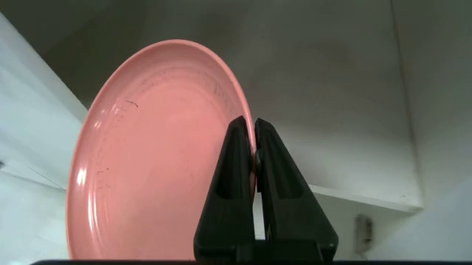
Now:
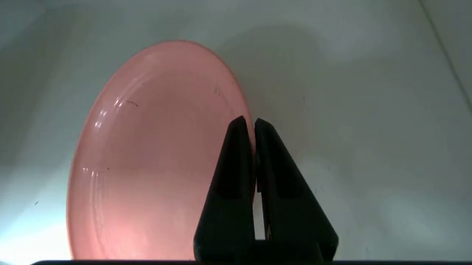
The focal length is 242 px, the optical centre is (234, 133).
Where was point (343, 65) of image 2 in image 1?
[348, 72]
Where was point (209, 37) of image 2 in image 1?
[269, 44]
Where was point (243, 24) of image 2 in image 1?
[291, 39]
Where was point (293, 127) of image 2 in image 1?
[320, 98]
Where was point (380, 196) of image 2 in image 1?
[357, 128]
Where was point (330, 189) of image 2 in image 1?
[335, 124]
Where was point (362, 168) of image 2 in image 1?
[351, 118]
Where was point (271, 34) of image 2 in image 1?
[309, 48]
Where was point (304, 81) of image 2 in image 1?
[327, 77]
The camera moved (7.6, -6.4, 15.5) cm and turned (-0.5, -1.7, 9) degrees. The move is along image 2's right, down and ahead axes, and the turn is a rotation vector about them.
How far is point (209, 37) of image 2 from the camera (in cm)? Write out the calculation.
Same point in image 1: (269, 44)
Lens distortion: small
Corrected for the turn = (269, 44) rotated by (0.5, 1.7, -9) degrees = (262, 36)
Shift in x = 262 - 209 = 53 px
Pixels from centre = 262 - 234 = 28 px
Depth = (focal length * move right - pixels from centre * move ahead) / shift = (242 * 7.6 - 28 * 15.5) / 53 = (1839.2 - 434) / 53 = 1405.2 / 53 = 26.5 cm
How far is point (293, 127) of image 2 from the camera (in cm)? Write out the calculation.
Same point in image 1: (320, 98)
Lens distortion: small
Corrected for the turn = (320, 98) rotated by (0.5, 1.7, -9) degrees = (321, 82)
Shift in y = 82 - 127 = -45 px
Pixels from centre = 82 - 133 = -51 px
Depth = (focal length * move down - pixels from centre * move ahead) / shift = (242 * (-6.4) - (-51) * 15.5) / (-45) = (-1548.8 - (-790.5)) / (-45) = -758.3 / (-45) = 16.9 cm
